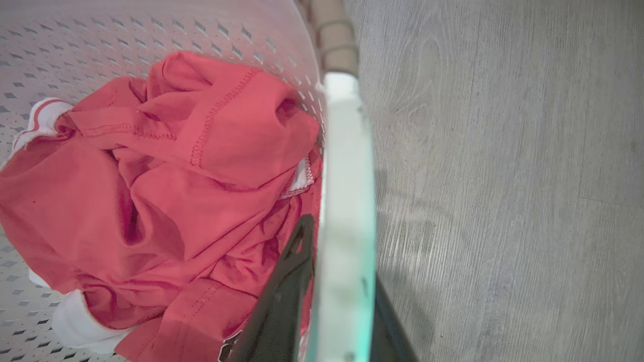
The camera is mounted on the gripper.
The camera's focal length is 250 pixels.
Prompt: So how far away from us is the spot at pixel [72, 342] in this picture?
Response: About 0.163m.

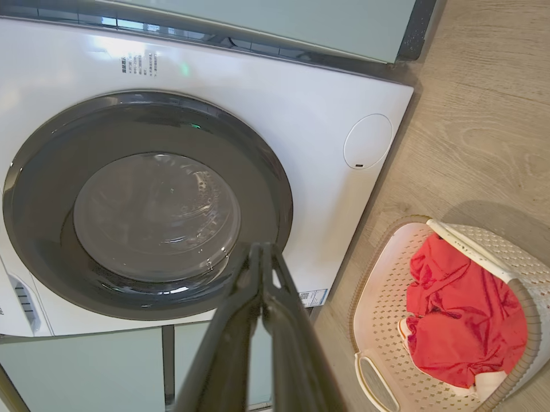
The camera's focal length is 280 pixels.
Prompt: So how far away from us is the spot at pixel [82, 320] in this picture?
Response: About 0.581m.

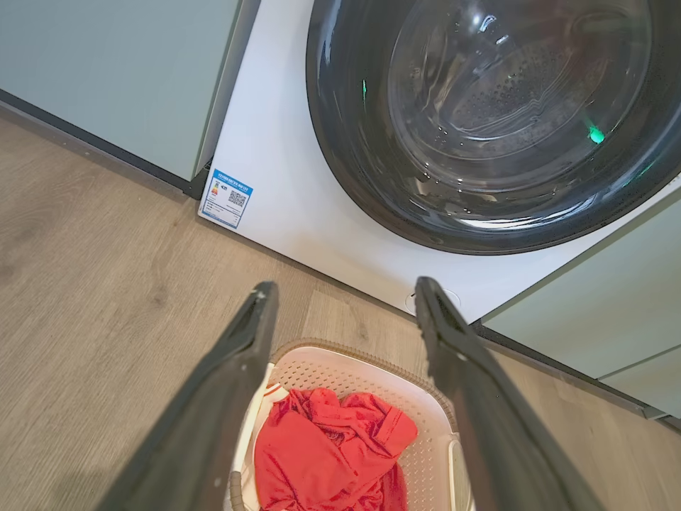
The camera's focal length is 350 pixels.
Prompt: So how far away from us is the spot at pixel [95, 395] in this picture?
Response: About 0.448m.

